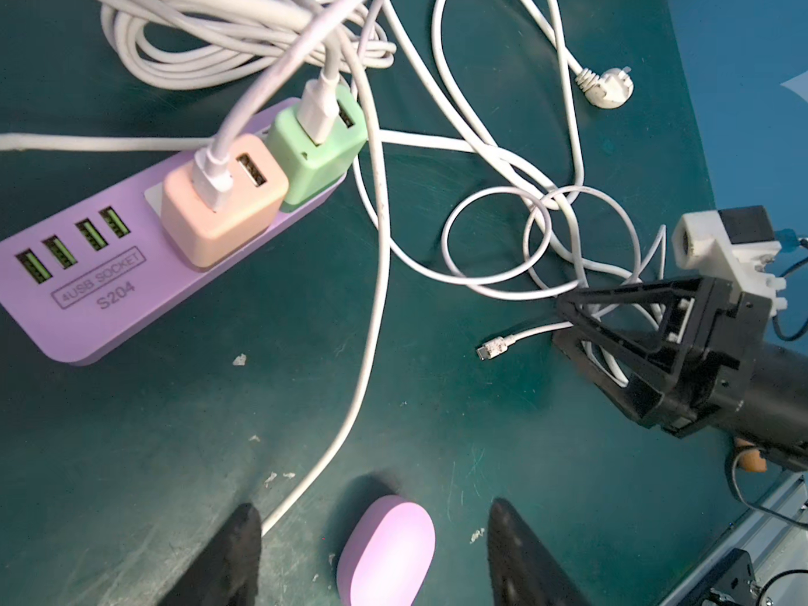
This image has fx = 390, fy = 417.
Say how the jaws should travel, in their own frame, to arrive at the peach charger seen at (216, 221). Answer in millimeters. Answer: left by 53 millimeters, up by 47 millimeters and forward by 65 millimeters
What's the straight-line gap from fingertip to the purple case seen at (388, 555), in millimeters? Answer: 134 millimeters
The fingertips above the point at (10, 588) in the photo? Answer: yep
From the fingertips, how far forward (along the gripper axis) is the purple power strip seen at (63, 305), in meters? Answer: 0.066 meters
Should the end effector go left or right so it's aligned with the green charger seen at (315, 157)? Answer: left
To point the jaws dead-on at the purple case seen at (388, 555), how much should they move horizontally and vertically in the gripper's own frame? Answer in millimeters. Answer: right by 8 millimeters and down by 120 millimeters
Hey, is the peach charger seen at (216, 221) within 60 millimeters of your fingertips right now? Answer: nope
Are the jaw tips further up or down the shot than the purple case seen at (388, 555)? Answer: up
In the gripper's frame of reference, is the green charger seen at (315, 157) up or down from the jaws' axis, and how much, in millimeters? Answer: up by 61 millimeters
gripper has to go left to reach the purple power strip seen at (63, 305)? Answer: yep
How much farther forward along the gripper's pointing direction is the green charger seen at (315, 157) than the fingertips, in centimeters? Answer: 9.5 centimeters
